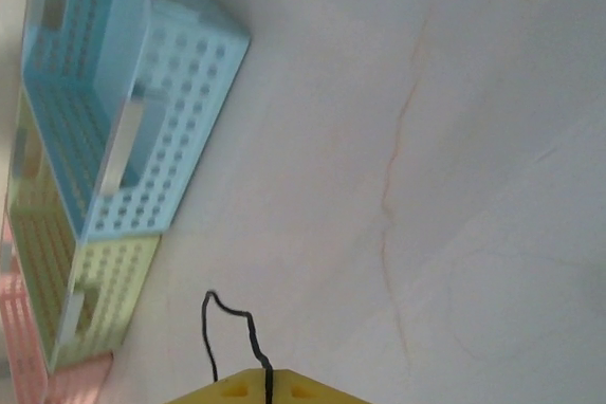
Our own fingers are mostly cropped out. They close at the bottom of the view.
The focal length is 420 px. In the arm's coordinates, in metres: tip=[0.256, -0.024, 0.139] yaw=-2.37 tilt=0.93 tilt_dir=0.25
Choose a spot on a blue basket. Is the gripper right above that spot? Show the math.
Blue basket: at (130, 76)
Going straight down, the gripper lands at: (498, 308)
Gap right in the picture ≈ -0.183 m
Gap up in the picture ≈ 0.125 m
Picture right, in the arm's axes = (cos(yaw), sin(yaw)) = (cos(-2.37), sin(-2.37)) = (-0.717, -0.697)
Picture up, in the arm's axes = (-sin(yaw), cos(yaw)) = (0.697, -0.717)
Move = gap right × picture right + gap up × picture up = -0.183 × (-0.717, -0.697) + 0.125 × (0.697, -0.717) = (0.218, 0.038) m
New position = tip + move = (0.256, -0.024) + (0.218, 0.038) = (0.474, 0.014) m
Distance to move = √(0.218² + 0.038²) = 0.221 m
Lined up (within 0.02 m)? 0.221 ≥ 0.02, so no
